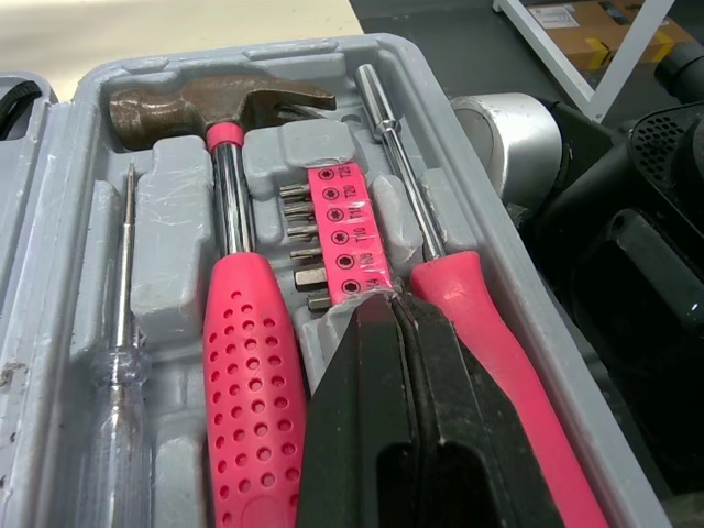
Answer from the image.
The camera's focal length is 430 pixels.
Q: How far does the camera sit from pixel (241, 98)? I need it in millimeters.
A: 138
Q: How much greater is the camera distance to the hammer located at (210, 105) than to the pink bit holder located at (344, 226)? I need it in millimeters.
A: 23
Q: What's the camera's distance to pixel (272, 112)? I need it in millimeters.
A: 145
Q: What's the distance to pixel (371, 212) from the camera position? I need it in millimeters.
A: 115
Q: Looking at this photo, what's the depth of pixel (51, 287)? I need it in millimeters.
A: 98
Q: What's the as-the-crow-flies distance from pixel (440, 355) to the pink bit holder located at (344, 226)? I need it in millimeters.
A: 53
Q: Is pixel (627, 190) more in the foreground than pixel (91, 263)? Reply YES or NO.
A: NO
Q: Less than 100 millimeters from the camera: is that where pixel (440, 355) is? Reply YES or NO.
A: YES
